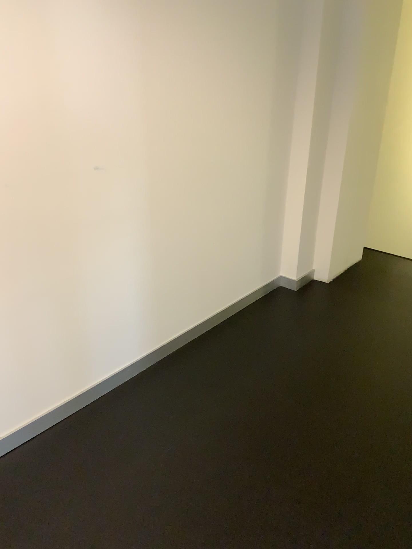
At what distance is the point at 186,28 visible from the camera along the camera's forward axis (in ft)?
6.52

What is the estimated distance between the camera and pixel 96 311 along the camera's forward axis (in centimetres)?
204

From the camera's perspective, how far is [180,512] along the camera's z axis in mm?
1622

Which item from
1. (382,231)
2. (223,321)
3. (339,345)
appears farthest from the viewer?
(382,231)

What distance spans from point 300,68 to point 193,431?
2080mm

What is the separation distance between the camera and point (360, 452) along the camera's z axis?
1889 millimetres

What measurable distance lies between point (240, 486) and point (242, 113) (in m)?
1.80

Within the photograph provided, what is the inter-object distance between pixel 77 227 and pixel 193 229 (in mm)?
720

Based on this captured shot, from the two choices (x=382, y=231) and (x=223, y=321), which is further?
(x=382, y=231)

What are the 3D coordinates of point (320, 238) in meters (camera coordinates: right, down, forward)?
(0.79, -0.24, 3.21)

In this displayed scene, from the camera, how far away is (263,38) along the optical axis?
7.87ft

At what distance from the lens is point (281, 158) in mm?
2850

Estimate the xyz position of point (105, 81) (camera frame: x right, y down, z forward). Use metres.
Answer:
(-0.39, -0.73, 1.75)

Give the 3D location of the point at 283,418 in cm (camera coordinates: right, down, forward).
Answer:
(35, 66, 207)

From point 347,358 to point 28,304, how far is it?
1.66 meters

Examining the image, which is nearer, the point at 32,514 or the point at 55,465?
the point at 32,514

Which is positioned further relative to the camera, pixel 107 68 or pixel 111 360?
pixel 111 360

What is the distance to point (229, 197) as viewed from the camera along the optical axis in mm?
2564

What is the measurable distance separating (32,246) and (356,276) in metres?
2.53

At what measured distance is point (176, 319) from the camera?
2.50 metres

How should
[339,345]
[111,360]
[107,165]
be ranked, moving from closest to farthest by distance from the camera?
[107,165] < [111,360] < [339,345]

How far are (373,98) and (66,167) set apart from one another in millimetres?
2137

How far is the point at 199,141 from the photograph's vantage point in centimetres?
225
